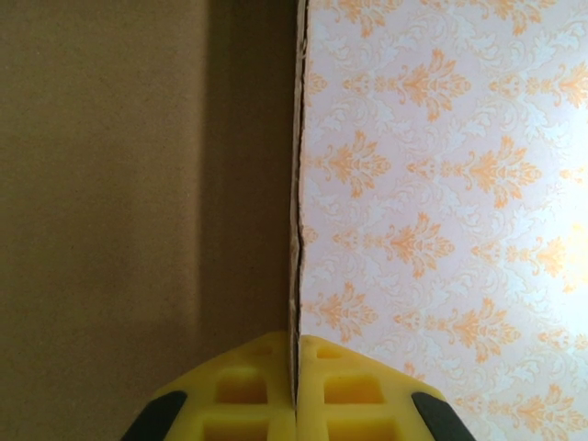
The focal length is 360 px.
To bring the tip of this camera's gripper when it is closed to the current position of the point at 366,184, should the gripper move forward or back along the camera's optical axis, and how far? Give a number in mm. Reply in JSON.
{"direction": "forward", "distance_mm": 239}

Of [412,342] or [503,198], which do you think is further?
[412,342]

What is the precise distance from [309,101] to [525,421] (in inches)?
13.90

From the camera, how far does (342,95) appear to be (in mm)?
329

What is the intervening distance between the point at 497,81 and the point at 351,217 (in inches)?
6.69

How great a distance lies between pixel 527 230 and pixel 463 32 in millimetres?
178

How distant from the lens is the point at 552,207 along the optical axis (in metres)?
0.302

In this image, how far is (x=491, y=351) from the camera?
1.062 feet

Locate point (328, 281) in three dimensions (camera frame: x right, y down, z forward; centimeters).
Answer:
(3.0, 6.2, 34.9)

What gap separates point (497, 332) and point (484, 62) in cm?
23.7

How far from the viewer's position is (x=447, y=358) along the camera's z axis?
0.332 m

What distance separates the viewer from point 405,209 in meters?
0.328

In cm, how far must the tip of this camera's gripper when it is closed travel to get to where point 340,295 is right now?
26.1

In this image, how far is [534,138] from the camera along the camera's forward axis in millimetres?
301

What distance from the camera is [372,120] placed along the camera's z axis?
32.6 centimetres

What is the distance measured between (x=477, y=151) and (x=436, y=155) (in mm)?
34

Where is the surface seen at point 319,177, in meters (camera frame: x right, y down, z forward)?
(0.020, -0.038, 0.341)

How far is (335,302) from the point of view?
34.9cm

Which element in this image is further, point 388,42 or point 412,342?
point 412,342

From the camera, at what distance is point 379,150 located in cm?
32.7

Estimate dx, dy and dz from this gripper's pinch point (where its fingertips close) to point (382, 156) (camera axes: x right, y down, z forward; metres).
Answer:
(0.077, -0.091, 0.234)

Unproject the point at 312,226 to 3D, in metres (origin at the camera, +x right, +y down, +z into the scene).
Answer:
(0.015, 0.009, 0.347)

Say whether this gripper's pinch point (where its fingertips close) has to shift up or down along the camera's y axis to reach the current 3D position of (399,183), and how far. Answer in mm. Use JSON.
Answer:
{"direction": "up", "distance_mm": 66}

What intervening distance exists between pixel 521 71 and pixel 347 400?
1.075ft
